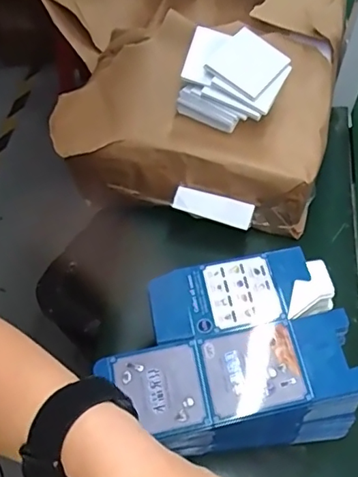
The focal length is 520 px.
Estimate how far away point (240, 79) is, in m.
0.63
